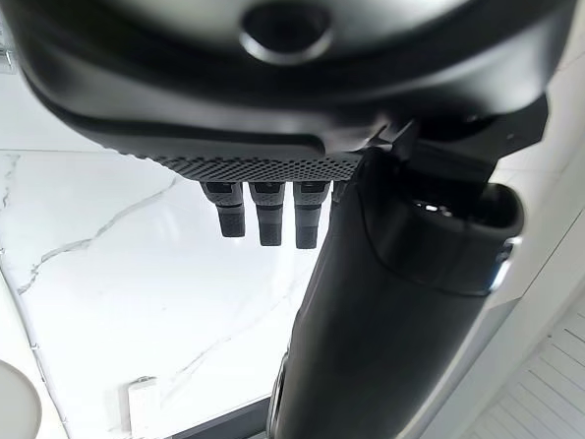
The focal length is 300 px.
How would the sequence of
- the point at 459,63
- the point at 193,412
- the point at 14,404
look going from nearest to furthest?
the point at 459,63 < the point at 14,404 < the point at 193,412

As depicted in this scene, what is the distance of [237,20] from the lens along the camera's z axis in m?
0.049

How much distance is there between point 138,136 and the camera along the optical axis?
7.0cm

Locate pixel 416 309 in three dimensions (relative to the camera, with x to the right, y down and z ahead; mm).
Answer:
(26, 19, 63)

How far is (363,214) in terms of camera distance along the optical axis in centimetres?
6.4

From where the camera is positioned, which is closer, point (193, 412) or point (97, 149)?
point (97, 149)

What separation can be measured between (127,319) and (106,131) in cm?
71.2

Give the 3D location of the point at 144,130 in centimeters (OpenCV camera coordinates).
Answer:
(-3.3, -2.0, 6.7)

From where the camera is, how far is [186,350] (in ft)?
2.594

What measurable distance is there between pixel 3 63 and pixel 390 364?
0.416m

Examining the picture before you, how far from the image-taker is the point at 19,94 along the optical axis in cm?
40.9

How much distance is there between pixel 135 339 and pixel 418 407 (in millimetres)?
765

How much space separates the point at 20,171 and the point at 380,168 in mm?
571

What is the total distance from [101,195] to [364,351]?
567 mm

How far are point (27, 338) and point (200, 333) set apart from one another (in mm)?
348

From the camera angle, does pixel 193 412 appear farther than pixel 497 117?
Yes

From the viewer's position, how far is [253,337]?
907 millimetres

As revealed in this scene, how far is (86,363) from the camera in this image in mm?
656

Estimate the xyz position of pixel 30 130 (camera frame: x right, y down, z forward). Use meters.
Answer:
(-0.369, -0.125, 0.432)

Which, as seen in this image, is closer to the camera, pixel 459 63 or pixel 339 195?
pixel 459 63

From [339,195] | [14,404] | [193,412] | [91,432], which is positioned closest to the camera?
[339,195]

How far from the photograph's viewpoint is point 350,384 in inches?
2.93

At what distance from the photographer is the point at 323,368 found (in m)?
0.076
